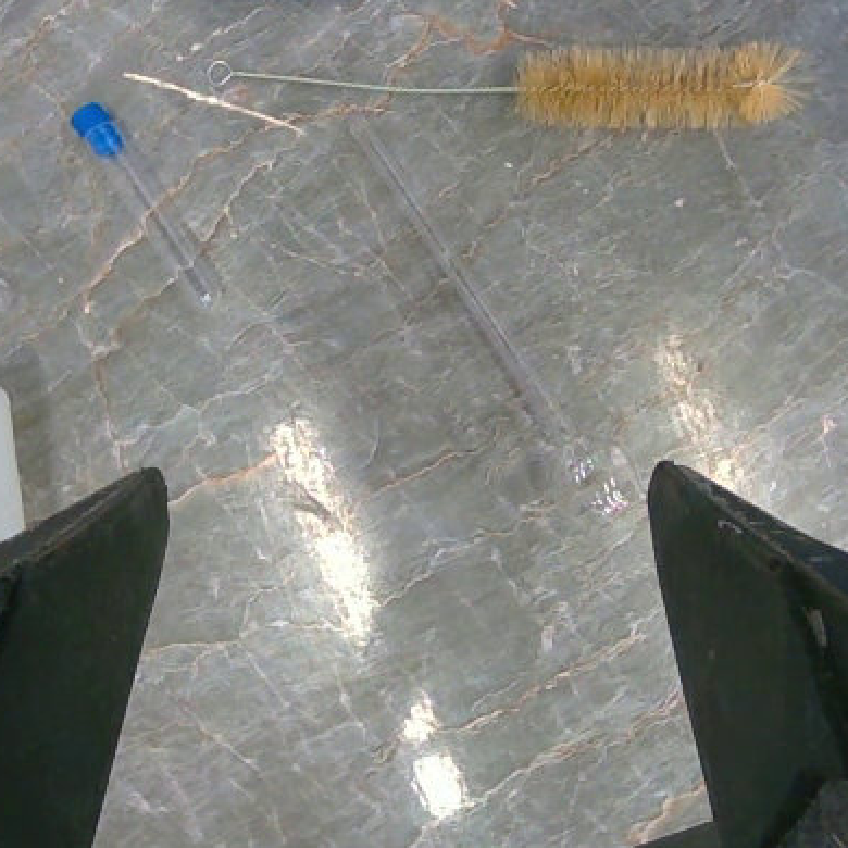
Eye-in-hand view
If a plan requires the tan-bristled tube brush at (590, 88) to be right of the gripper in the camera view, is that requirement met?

yes

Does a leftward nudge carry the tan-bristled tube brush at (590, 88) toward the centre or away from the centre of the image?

toward the centre

